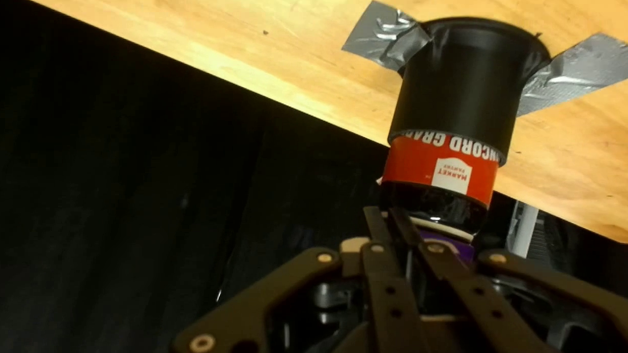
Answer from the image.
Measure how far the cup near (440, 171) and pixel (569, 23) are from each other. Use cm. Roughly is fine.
roughly 10 centimetres

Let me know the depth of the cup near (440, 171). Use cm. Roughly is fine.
roughly 22 centimetres

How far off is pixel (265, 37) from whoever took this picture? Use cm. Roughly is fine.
roughly 31 centimetres

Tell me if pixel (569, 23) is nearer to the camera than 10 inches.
yes

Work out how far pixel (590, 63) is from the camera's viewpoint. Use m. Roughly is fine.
roughly 0.22 metres

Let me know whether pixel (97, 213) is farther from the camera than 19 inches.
yes

